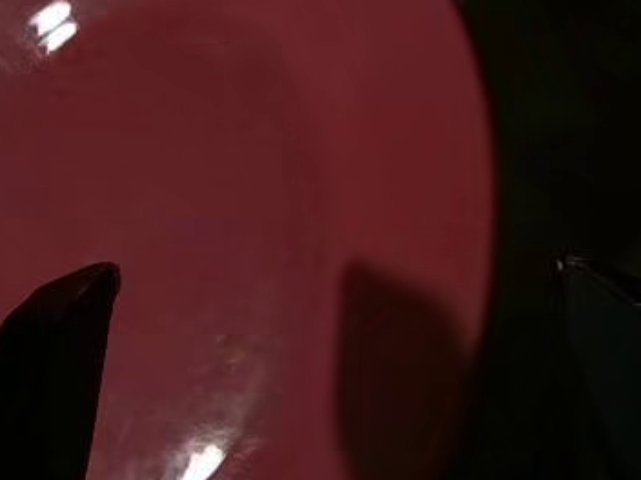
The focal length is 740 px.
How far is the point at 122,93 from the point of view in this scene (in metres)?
0.19

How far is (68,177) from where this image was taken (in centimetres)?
19.6

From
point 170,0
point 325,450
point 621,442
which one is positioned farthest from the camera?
point 170,0

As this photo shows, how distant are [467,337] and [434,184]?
24 mm

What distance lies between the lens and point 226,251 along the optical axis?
155mm

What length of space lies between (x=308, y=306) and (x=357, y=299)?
0.051ft

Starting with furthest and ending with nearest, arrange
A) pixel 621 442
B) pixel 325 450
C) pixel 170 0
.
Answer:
pixel 170 0, pixel 325 450, pixel 621 442

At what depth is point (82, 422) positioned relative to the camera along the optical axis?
3.67 inches

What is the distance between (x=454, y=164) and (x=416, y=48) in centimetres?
2.4

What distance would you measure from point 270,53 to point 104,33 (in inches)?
2.67

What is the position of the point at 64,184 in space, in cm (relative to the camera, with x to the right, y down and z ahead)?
(-7.0, -1.5, 19.6)

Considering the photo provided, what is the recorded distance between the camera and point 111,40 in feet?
0.65

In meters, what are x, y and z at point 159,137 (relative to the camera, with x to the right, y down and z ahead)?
(-0.041, -0.026, 0.181)

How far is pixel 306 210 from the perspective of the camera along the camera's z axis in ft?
0.47

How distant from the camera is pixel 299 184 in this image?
0.475ft

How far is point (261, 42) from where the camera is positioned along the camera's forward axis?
0.16 meters

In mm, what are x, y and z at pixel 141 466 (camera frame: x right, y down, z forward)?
(-36, 45, 147)

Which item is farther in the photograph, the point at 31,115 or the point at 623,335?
the point at 31,115

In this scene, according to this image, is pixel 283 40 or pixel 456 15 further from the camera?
pixel 283 40

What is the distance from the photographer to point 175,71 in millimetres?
181

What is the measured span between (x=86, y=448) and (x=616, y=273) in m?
0.07

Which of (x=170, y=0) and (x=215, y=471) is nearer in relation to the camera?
(x=215, y=471)

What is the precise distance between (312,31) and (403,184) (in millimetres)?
45
